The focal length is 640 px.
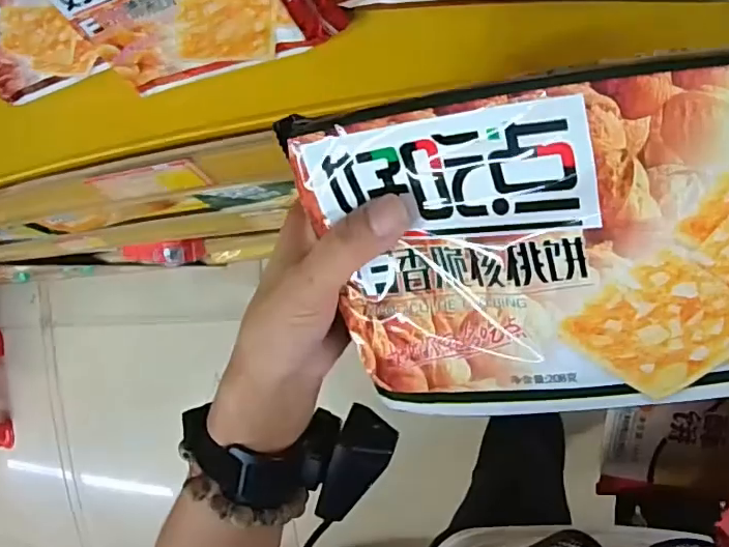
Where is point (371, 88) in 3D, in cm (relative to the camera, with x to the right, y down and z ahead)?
(0.1, -9.5, 32.0)

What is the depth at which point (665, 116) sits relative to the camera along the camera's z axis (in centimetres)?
17.8

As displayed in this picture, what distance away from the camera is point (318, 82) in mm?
331

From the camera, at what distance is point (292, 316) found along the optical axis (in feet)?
0.86

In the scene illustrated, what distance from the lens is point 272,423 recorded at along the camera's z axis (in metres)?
0.30

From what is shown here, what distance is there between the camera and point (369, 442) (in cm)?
32.4

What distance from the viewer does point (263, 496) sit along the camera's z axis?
1.030 ft

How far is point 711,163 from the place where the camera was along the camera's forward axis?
176 mm

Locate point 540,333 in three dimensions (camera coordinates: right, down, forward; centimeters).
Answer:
(6.6, 2.3, 23.3)

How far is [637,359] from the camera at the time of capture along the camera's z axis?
22.4cm

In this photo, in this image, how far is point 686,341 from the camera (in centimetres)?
21.4
